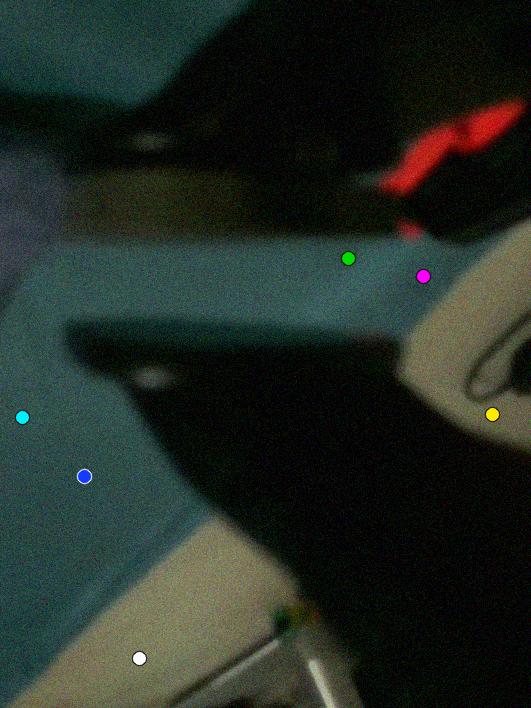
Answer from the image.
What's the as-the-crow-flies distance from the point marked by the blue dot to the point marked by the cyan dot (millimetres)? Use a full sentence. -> The real-world distance between the point marked by the blue dot and the point marked by the cyan dot is approximately 70 mm.
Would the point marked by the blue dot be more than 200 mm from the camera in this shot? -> yes
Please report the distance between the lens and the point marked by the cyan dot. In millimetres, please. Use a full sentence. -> From the viewpoint of this photo, the point marked by the cyan dot is 266 mm away.
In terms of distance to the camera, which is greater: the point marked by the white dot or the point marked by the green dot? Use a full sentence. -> Of the two, the point marked by the white dot and the point marked by the green dot, the farther is the point marked by the white dot.
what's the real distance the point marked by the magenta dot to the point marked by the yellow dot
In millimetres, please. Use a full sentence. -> Taking depth into account, the point marked by the magenta dot and the point marked by the yellow dot are 244 mm apart.
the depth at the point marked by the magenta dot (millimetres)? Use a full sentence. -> In this image, the depth of the point marked by the magenta dot is roughly 310 mm.
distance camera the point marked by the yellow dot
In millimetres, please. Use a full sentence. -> The camera depth at the point marked by the yellow dot is 530 mm.
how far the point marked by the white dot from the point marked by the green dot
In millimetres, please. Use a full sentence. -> The actual distance between the point marked by the white dot and the point marked by the green dot is close to 493 mm.
